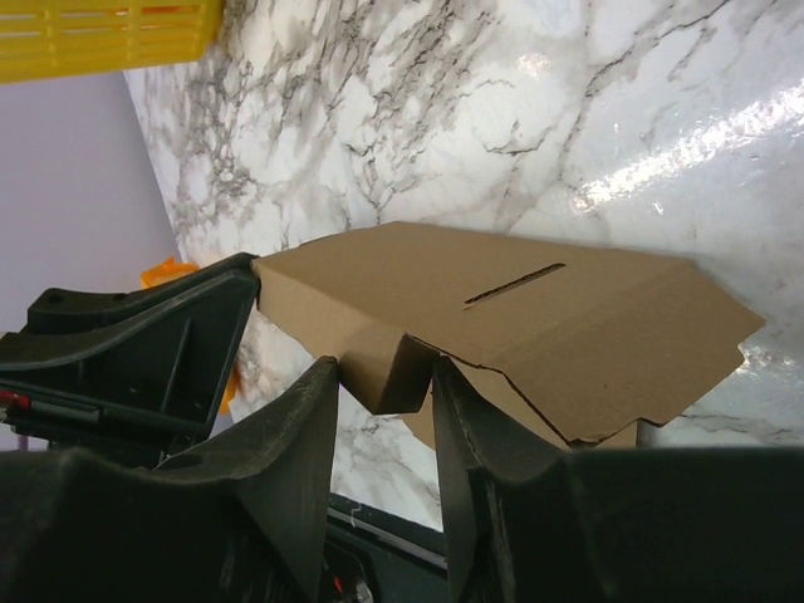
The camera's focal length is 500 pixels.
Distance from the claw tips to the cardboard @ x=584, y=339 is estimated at six centimetres.
